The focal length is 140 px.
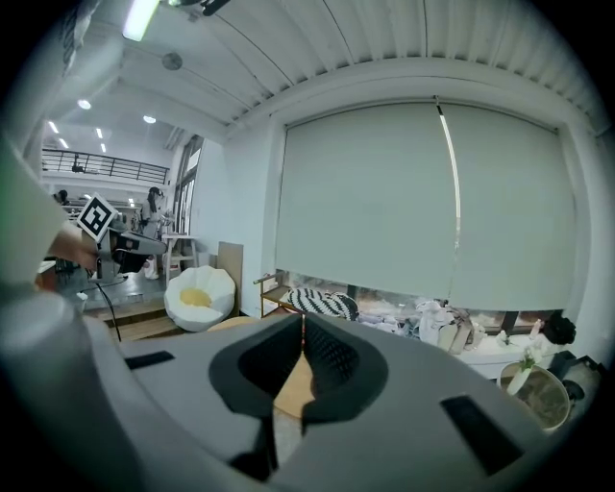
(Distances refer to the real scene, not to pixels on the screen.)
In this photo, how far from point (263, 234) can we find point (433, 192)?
1.65 meters

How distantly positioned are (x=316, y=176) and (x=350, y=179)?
0.36 metres

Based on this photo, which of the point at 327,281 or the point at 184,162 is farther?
the point at 184,162

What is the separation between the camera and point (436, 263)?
90.7cm

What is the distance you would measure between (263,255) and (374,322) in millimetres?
1286

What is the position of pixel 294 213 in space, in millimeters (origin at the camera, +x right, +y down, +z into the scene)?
(-120, -314, 1571)

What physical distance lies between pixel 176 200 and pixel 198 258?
4.34 meters

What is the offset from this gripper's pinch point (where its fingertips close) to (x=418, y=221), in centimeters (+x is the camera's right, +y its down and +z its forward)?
(90.7, -21.9, 87.5)

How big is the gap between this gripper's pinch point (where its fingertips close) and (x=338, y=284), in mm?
1432

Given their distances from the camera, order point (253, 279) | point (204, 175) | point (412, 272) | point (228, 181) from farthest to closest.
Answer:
point (204, 175), point (228, 181), point (253, 279), point (412, 272)

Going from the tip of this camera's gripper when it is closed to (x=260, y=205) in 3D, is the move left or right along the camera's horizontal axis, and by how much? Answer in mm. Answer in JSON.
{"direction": "left", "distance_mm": 490}

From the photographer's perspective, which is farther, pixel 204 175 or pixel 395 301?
pixel 204 175

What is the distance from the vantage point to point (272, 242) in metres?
1.66

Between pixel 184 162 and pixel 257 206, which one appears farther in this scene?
pixel 184 162

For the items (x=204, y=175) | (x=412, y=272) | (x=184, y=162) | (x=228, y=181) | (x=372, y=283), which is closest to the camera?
(x=412, y=272)

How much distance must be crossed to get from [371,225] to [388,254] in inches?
11.12

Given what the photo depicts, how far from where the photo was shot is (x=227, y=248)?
1915 mm

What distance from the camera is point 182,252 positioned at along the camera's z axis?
188.8 centimetres

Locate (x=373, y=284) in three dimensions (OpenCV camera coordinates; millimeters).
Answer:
(587, 369, 1163)

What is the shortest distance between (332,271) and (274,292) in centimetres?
57.3

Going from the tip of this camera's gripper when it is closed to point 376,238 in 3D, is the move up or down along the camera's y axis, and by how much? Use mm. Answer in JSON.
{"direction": "up", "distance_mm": 83}

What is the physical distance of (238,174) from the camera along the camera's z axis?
5.911 feet

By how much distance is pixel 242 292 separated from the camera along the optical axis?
174.3cm

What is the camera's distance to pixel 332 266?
1.35 m

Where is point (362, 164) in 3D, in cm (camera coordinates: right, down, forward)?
(52.5, -71.2, 119.0)

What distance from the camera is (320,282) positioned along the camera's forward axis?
156.0 centimetres

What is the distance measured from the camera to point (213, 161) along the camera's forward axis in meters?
2.26
